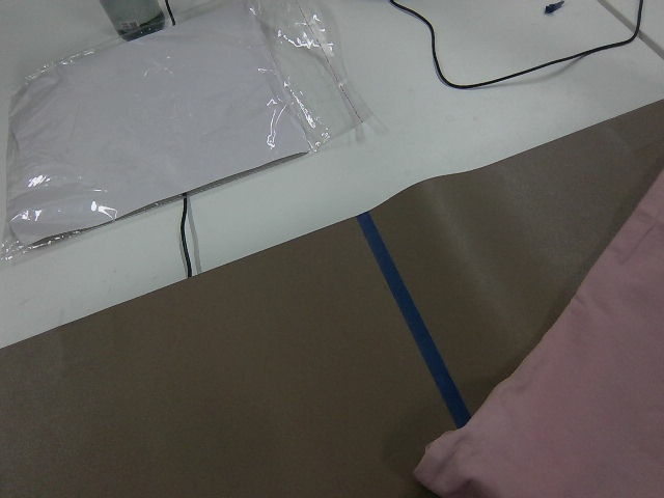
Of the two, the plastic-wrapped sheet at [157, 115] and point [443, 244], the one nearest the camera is point [443, 244].
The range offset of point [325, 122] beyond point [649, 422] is 28.5 cm.
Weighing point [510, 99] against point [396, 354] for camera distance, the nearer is point [396, 354].
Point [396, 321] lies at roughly 31.2 cm from the camera.
